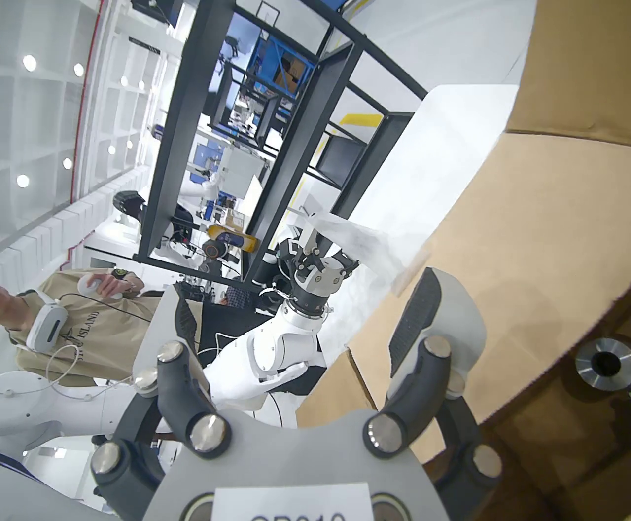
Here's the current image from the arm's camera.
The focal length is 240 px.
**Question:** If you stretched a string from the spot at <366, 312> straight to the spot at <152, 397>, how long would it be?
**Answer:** My estimate is 44.4 cm.

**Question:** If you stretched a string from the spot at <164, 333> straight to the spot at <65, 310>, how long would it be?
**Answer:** My estimate is 96.0 cm.

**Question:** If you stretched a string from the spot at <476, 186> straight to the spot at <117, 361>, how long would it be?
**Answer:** My estimate is 101.6 cm.

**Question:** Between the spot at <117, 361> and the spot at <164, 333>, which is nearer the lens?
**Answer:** It's the spot at <164, 333>.

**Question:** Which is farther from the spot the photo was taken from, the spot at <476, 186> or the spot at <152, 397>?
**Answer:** The spot at <476, 186> is further away.

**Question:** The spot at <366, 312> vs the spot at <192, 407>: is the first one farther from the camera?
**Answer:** Yes.

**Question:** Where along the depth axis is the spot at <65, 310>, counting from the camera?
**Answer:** Approximately 72.5 cm.

